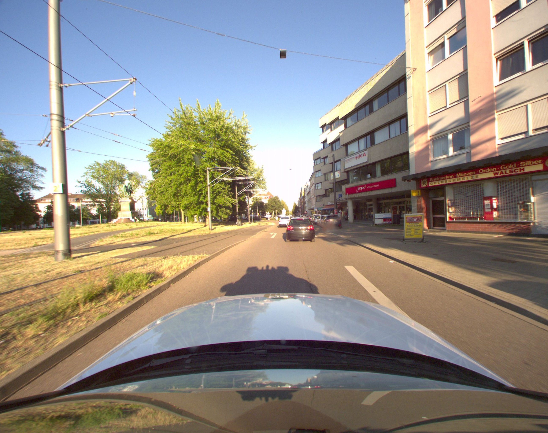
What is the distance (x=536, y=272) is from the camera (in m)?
4.82

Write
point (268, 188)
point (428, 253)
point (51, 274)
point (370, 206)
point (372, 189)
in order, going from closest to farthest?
point (51, 274) < point (428, 253) < point (372, 189) < point (370, 206) < point (268, 188)

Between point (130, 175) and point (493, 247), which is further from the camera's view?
point (130, 175)

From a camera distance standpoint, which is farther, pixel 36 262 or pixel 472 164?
pixel 472 164

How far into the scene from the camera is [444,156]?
1292 cm

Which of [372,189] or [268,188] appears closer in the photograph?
[372,189]

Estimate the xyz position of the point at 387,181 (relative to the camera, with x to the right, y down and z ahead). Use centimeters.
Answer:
(1233, -370, 2307)

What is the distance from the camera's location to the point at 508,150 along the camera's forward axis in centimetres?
1016

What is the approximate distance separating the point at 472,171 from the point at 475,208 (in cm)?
209

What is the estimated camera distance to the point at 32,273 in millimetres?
6128

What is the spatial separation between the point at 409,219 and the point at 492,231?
16.4 feet

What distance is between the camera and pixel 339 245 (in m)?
10.3

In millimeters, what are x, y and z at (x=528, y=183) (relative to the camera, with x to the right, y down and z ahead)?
(11597, -1456, 9489)

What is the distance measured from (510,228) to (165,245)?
59.9ft

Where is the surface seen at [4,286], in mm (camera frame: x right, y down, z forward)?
(-6762, 1737, 5078)

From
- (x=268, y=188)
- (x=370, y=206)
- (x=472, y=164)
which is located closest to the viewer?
(x=472, y=164)

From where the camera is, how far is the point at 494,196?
427 inches

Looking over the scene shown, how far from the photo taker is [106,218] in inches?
2751

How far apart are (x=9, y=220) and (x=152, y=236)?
49.6m

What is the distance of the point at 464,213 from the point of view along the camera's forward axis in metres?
12.3

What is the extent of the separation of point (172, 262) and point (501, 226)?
1539 centimetres

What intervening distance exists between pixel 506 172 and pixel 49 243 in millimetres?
28810

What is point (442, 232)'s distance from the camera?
13098 mm
